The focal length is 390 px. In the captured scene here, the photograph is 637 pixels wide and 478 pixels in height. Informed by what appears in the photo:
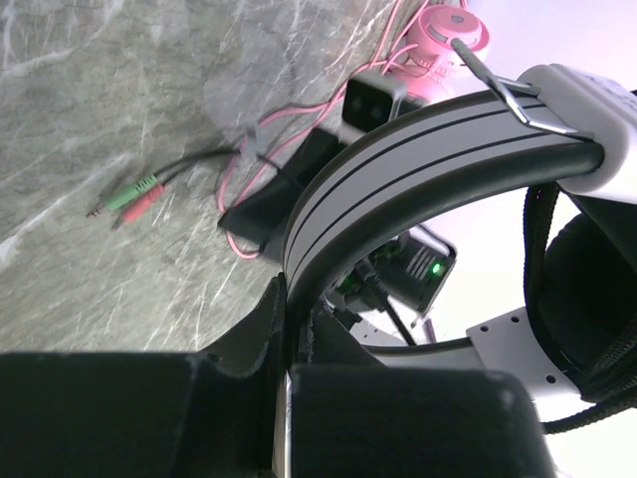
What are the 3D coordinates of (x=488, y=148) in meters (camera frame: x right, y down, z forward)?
(0.037, -0.020, 0.085)

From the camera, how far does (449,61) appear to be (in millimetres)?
461

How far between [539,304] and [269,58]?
0.832 feet

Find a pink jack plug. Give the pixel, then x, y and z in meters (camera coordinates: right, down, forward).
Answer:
[142,206], at (-0.122, -0.024, 0.272)

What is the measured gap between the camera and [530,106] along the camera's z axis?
9.4 cm

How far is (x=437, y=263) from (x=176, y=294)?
24.6cm

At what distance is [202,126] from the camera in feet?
0.923

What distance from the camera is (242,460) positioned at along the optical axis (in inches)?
2.38

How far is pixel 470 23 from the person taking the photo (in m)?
0.463

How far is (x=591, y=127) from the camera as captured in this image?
0.085 metres

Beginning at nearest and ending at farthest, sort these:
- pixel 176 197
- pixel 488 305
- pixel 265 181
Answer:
pixel 176 197 → pixel 265 181 → pixel 488 305

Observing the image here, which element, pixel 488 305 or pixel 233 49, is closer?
pixel 233 49

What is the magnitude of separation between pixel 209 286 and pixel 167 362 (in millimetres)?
407

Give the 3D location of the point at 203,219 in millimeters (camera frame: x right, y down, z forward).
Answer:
(-101, -20, 348)

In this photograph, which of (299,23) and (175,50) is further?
(299,23)

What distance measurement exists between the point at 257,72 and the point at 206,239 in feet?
0.521

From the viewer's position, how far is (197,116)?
27.1 cm

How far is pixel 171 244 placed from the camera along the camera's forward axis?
32.7cm
